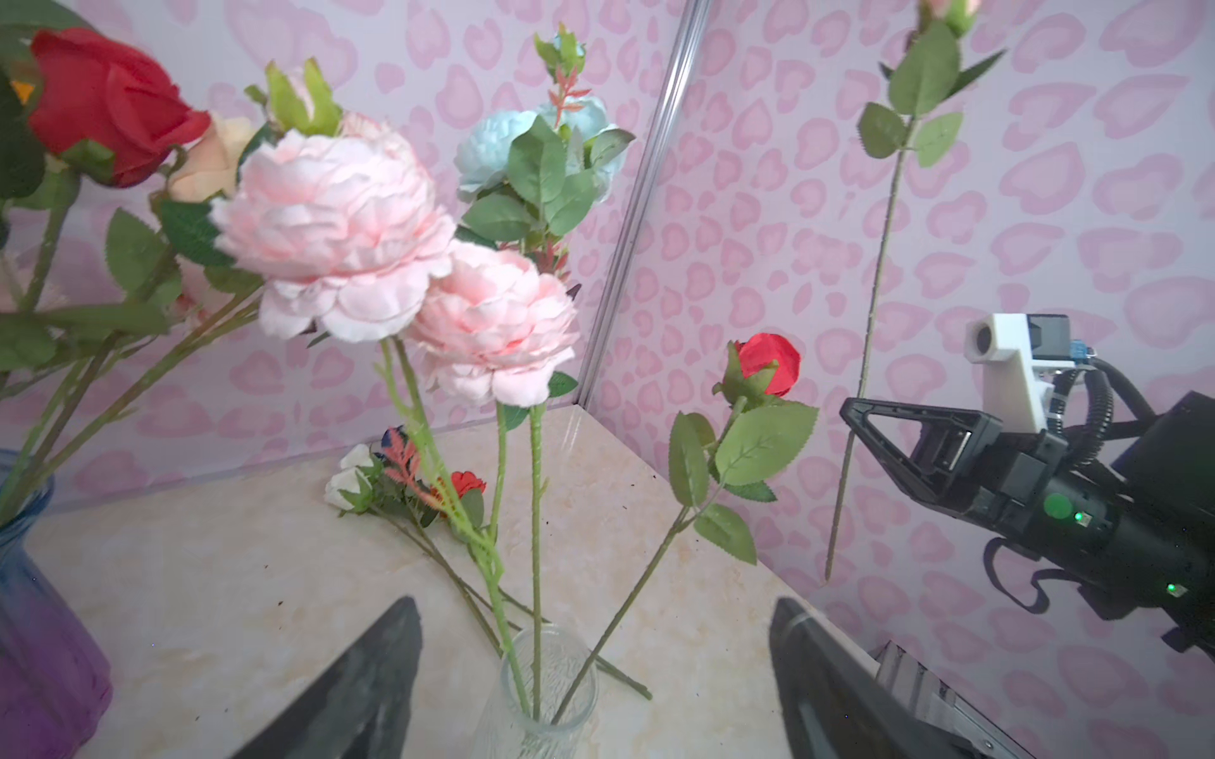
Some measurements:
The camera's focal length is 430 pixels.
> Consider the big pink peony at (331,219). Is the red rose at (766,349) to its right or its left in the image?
Right
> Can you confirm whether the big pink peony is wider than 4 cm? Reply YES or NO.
YES
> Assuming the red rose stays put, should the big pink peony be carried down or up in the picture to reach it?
Down
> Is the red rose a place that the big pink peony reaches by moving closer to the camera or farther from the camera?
Farther
